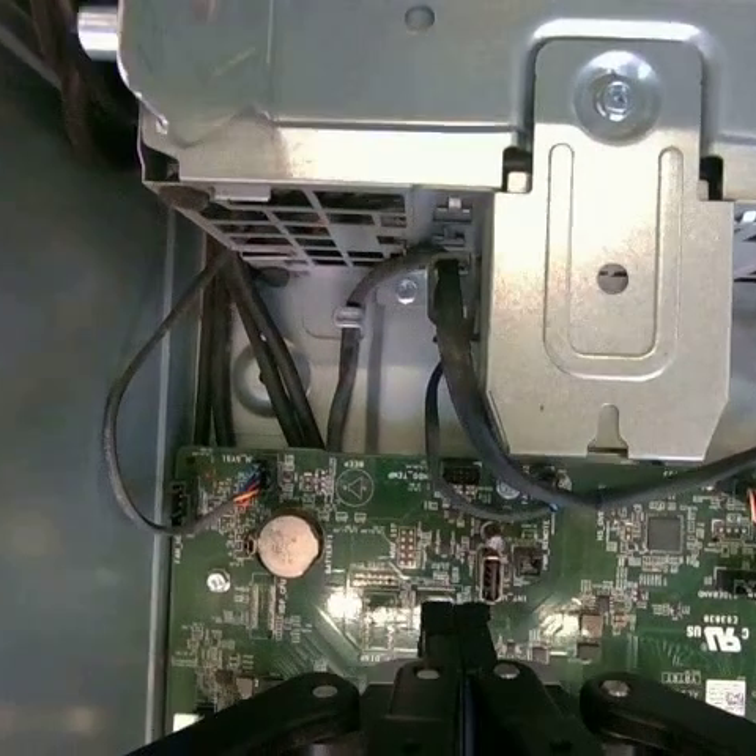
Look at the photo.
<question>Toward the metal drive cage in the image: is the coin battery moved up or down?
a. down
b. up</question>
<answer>b. up</answer>
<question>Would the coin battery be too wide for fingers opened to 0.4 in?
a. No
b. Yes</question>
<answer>b. Yes</answer>
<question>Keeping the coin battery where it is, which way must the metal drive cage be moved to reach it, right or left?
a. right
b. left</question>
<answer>b. left</answer>
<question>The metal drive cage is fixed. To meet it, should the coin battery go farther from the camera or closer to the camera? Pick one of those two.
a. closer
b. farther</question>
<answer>a. closer</answer>
